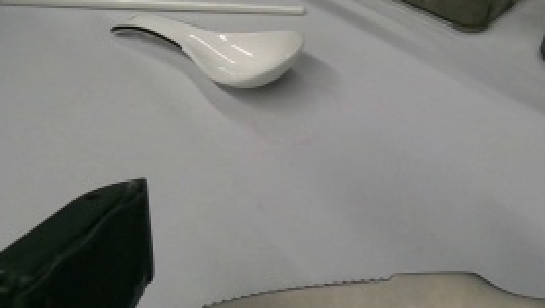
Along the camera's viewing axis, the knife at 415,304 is 13.2 centimetres out.
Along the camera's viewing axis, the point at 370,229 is 15.4 centimetres out.
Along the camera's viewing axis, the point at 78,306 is 6.6 centimetres out.
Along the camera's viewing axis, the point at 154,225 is 17.5 centimetres out.
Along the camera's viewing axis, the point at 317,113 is 19.8 centimetres out.
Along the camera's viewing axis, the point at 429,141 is 17.5 centimetres out.
